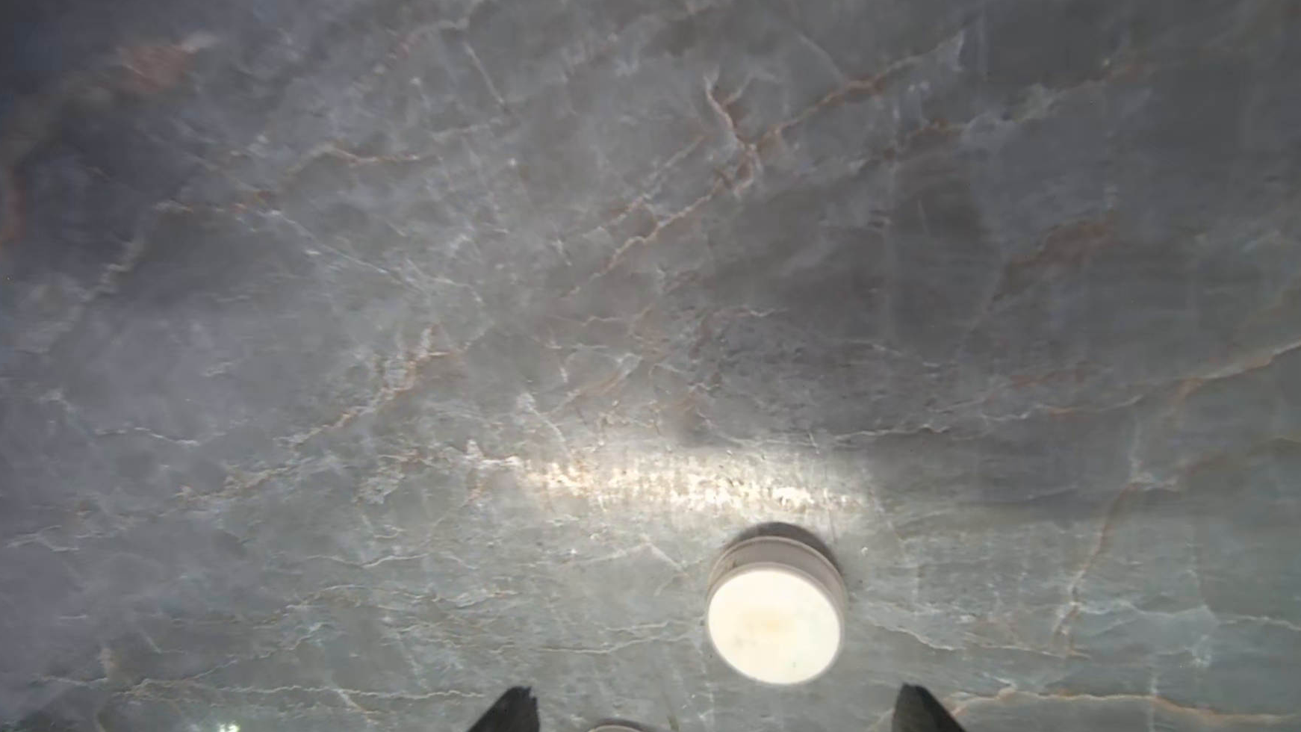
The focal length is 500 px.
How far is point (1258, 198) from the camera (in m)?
0.095
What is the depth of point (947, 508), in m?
0.128
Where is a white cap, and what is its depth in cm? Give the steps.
Pixel: (779, 591)
Edges: (772, 682), (780, 537)
Apparent size = √((780 − 772)² + (682 − 537)²) = 145 px
Actual size ≈ 3.9 cm
Distance from the camera = focal length × actual size / apparent size = 500 × 3.9 / 145 = 13.4 cm
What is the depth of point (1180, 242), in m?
0.100
